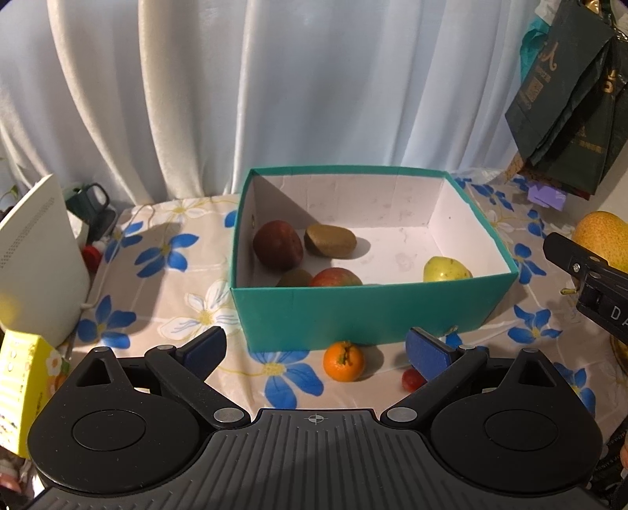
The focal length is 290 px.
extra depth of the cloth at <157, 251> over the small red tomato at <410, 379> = 13.9 cm
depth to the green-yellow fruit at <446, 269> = 32.0 cm
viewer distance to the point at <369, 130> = 50.4 cm
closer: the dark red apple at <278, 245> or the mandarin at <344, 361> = the mandarin
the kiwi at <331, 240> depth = 38.0 cm
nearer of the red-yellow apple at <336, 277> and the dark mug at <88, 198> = the red-yellow apple
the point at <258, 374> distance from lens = 28.2 cm
